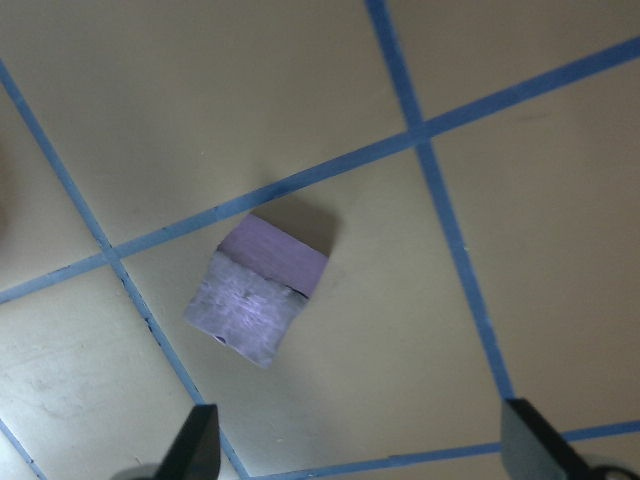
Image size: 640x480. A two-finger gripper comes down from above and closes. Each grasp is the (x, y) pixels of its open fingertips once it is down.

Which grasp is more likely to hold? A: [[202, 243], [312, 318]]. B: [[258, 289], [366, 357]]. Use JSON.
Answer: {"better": "A", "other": "finger_hits_object"}

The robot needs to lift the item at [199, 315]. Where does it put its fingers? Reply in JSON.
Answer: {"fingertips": [[201, 252], [315, 316]]}

